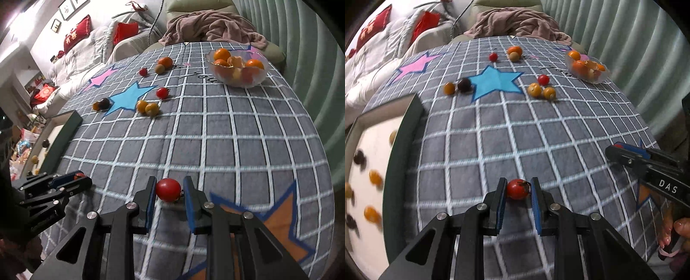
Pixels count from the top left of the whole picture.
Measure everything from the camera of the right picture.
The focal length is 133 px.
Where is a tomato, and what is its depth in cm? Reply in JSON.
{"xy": [517, 189], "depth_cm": 10.5}
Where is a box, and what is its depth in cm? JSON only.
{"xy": [407, 133], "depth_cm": 12.8}
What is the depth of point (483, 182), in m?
0.128
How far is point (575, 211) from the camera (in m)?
0.119
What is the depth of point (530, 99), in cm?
20.1
